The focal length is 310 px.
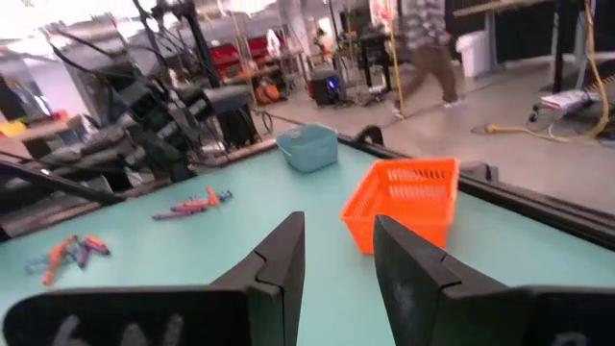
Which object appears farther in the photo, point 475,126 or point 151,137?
point 475,126

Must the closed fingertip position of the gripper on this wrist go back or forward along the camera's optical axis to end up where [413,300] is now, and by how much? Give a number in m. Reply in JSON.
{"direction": "back", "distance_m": 0.033}

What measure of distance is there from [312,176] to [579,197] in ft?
6.576

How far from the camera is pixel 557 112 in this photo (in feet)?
9.321

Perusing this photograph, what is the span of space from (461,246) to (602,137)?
299.8cm

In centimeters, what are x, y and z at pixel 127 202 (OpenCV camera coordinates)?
(-39.9, 5.9, 67.4)

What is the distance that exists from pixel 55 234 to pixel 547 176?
2595mm

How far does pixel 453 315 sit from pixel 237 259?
354mm

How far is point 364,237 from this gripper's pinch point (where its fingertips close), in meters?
0.242

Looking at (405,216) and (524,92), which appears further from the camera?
(524,92)

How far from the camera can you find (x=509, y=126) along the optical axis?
3003 millimetres

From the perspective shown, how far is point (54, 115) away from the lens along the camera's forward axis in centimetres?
224.1

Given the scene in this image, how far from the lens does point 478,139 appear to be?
292.2 centimetres

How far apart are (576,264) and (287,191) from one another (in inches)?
15.40

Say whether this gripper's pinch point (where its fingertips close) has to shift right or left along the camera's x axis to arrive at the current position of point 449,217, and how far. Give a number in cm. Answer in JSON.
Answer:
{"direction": "right", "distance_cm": 12.1}

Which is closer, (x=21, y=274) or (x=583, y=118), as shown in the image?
(x=21, y=274)

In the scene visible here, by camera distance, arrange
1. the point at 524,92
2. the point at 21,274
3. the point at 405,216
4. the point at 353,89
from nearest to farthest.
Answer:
the point at 405,216, the point at 21,274, the point at 524,92, the point at 353,89

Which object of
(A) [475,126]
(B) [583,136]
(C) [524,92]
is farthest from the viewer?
(C) [524,92]

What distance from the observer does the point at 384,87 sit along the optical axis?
16.217 feet

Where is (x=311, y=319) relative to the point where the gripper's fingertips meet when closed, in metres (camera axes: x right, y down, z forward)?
(-0.009, 0.113, 0.173)

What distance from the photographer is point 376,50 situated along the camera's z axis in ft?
14.715

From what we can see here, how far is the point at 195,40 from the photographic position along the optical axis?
4.566ft

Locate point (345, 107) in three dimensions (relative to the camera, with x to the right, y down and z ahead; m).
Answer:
(0.583, -1.122, 5.128)

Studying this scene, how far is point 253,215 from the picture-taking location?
1.606 feet

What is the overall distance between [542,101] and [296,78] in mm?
3082

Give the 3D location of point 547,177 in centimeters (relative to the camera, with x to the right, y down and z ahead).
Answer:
(161.0, 1.4, 208.7)

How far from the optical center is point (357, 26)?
429.3cm
